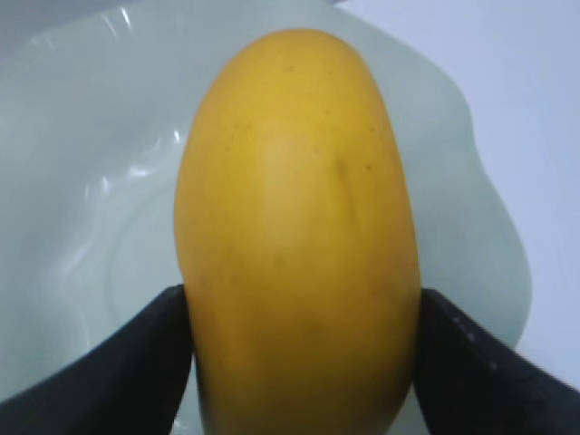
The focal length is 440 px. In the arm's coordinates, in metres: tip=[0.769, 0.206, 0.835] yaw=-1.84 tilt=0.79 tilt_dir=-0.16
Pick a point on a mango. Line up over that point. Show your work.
Mango: at (299, 236)
Where the gripper would land: (298, 319)
Error right in the picture ≈ 0.004 m
Error up in the picture ≈ 0.008 m
Picture right, in the arm's axes = (cos(yaw), sin(yaw)) = (cos(-1.84), sin(-1.84)) = (-0.266, -0.964)
Picture up, in the arm's axes = (-sin(yaw), cos(yaw)) = (0.964, -0.266)
Move = error right × picture right + error up × picture up = 0.004 × (-0.266, -0.964) + 0.008 × (0.964, -0.266) = (0.007, -0.006) m
Target = tip + move = (0.769, 0.206) + (0.007, -0.006) = (0.776, 0.200) m
Distance to move = √(0.007² + (-0.006)²) = 0.009 m
Already lined up (within 0.02 m)? 0.009 < 0.02, so yes
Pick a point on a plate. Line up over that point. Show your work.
Plate: at (81, 181)
Where the gripper would land: (298, 319)
Error right in the picture ≈ -0.114 m
Error up in the picture ≈ 0.079 m
Picture right, in the arm's axes = (cos(yaw), sin(yaw)) = (cos(-1.84), sin(-1.84)) = (-0.266, -0.964)
Picture up, in the arm's axes = (-sin(yaw), cos(yaw)) = (0.964, -0.266)
Move = error right × picture right + error up × picture up = -0.114 × (-0.266, -0.964) + 0.079 × (0.964, -0.266) = (0.106, 0.089) m
Target = tip + move = (0.769, 0.206) + (0.106, 0.089) = (0.875, 0.295) m
Distance to move = √(0.106² + 0.089²) = 0.138 m
Already lined up (within 0.02 m)? 0.138 ≥ 0.02, so no
